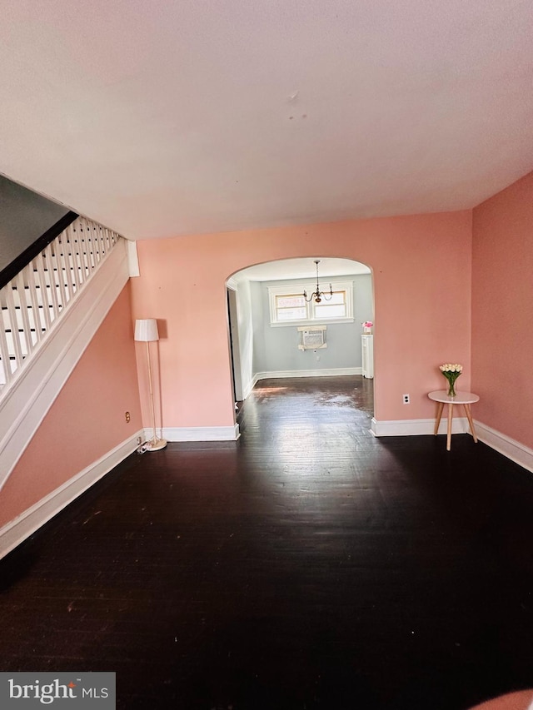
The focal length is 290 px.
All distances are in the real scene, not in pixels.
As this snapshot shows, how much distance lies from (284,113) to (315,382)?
17.2 ft

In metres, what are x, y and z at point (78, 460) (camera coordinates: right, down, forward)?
(-1.65, 0.93, 2.50)

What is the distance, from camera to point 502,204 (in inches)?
98.2

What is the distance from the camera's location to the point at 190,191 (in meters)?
2.18

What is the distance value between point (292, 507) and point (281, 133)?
7.94 feet

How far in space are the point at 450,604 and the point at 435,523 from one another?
23.3 inches

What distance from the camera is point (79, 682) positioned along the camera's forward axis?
114 cm

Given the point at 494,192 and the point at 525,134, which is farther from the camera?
the point at 494,192

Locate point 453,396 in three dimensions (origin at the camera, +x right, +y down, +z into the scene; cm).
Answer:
(188, 42, 287)

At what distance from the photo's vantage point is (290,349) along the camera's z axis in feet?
22.6

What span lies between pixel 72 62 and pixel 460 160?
2.22m

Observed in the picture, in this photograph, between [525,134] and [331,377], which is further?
[331,377]

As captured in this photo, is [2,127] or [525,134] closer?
[2,127]

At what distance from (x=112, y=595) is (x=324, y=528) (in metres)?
1.27

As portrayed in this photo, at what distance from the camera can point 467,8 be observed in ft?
3.18

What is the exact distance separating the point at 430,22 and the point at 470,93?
0.51m

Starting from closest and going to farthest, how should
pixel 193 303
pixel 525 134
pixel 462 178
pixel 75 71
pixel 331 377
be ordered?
pixel 75 71
pixel 525 134
pixel 462 178
pixel 193 303
pixel 331 377

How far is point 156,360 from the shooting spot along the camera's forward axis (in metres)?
3.44

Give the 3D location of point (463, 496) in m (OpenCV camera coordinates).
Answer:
(1.48, 1.06, 2.14)

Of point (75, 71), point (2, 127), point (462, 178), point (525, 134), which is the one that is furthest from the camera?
point (462, 178)

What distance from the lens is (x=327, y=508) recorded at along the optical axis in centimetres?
210

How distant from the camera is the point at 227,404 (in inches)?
135

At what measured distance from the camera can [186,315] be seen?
11.0 feet
